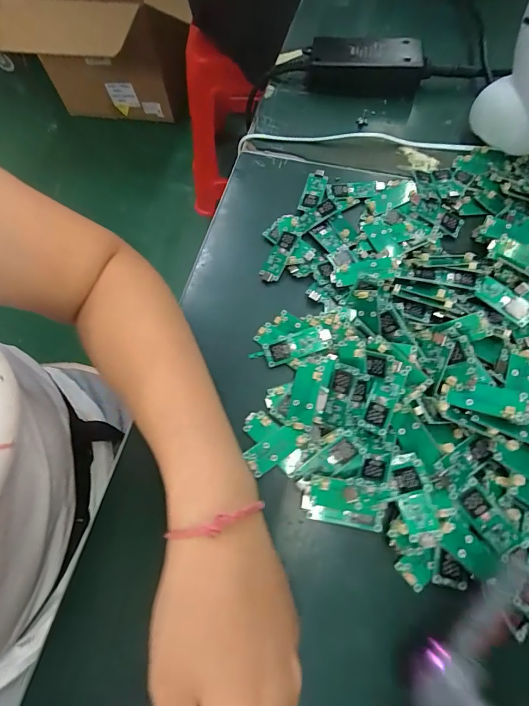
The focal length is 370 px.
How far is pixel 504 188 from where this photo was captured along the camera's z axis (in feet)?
1.068

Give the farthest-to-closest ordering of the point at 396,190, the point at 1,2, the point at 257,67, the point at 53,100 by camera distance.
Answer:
1. the point at 53,100
2. the point at 1,2
3. the point at 257,67
4. the point at 396,190

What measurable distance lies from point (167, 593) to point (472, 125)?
45.0 centimetres

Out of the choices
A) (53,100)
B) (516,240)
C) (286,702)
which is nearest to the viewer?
(286,702)

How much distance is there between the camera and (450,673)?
20.0cm

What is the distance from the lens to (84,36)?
0.965 metres

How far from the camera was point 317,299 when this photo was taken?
30.3 cm

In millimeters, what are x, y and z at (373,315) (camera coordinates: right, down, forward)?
(79, -29, 271)

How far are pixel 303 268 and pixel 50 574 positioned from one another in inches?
12.79

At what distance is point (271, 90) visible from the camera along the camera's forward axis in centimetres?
38.6

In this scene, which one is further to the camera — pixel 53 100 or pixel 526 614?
pixel 53 100

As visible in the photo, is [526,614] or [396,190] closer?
[526,614]

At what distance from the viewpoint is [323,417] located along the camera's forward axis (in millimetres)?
271

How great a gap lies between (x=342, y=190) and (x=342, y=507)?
267 mm

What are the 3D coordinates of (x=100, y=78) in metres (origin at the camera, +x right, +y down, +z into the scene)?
(-0.593, -0.994, 1.232)

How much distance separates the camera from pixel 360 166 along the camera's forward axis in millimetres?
353

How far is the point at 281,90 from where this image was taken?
1.290ft

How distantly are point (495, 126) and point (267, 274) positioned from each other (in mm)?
264

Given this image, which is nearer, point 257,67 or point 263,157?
point 263,157

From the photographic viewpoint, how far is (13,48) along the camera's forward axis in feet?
3.635

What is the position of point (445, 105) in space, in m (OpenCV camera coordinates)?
(0.189, -0.260, 0.374)

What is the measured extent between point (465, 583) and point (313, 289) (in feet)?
0.716

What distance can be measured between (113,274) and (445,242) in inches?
10.82
